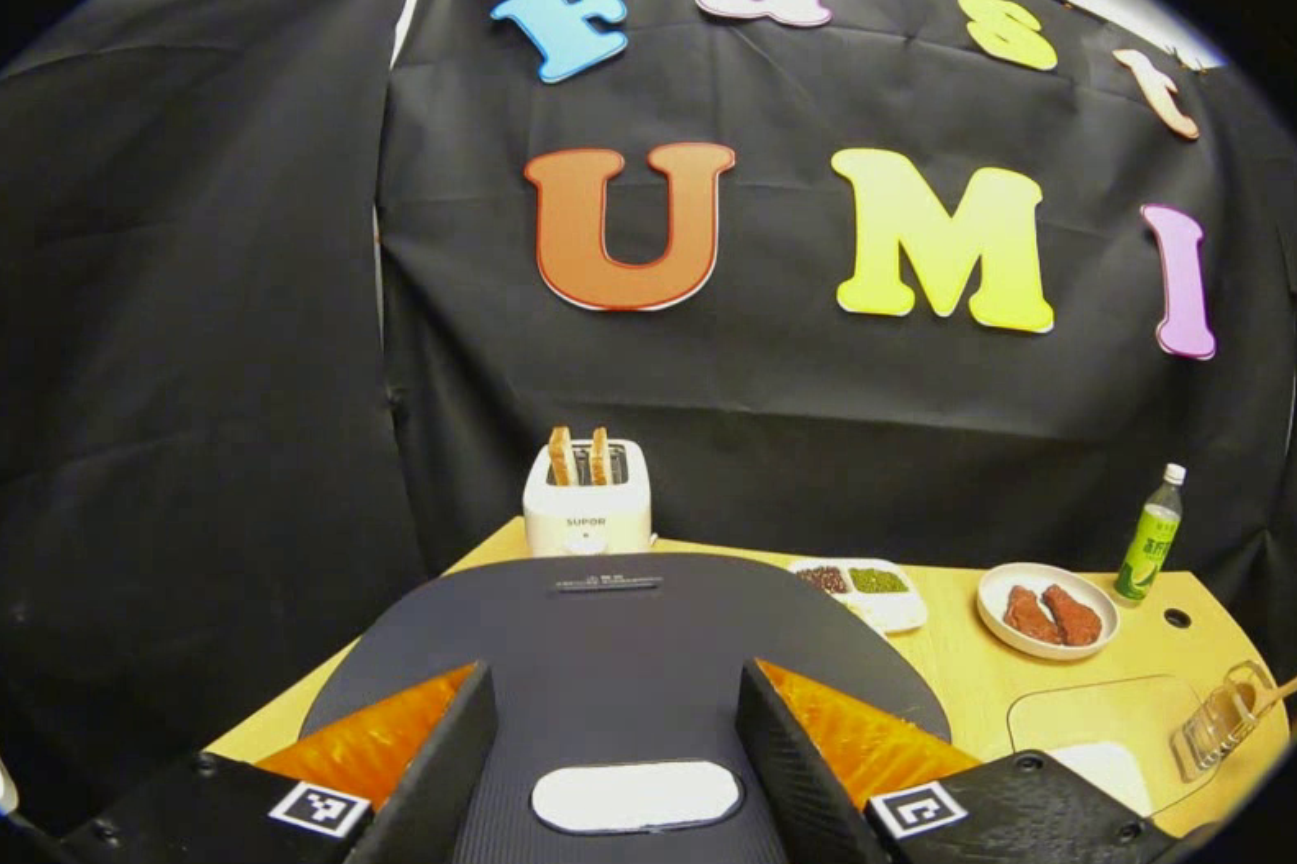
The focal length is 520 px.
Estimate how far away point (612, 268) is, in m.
0.711
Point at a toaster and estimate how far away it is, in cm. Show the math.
Pixel: (591, 518)
Edges: (524, 505), (650, 492)
Size in the image = √((650 - 524)² + (505 - 492)²) = 127 px
Actual size ≈ 12.8 cm
Depth = focal length · actual size / size in the image = 520 · 12.8 / 127 = 52.4 cm
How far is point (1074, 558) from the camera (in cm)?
66.6
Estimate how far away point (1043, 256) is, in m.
0.563
